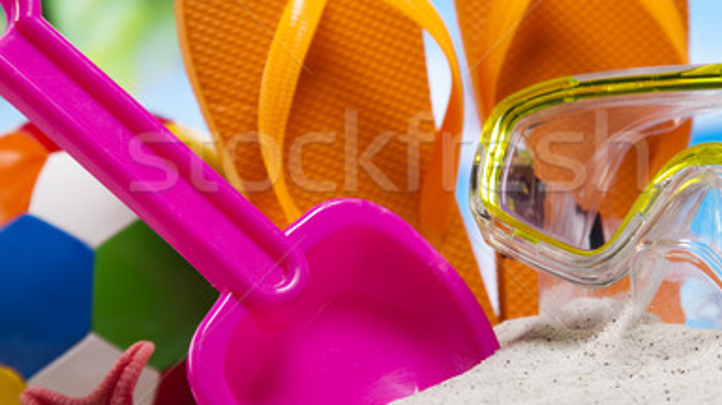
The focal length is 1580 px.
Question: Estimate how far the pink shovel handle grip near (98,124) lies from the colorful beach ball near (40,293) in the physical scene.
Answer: Roughly 89 mm.

